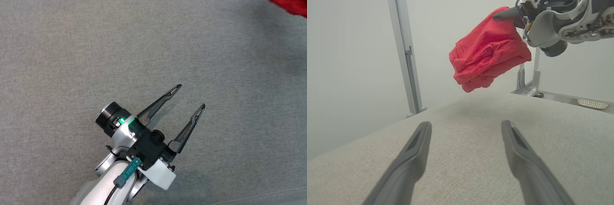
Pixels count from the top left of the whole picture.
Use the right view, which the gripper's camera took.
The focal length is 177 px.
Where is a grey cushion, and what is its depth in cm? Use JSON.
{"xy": [580, 138], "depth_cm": 30.4}
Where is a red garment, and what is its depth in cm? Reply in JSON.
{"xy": [487, 53], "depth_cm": 34.7}
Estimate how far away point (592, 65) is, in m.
1.075
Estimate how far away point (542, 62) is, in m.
1.281
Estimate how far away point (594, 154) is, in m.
0.264
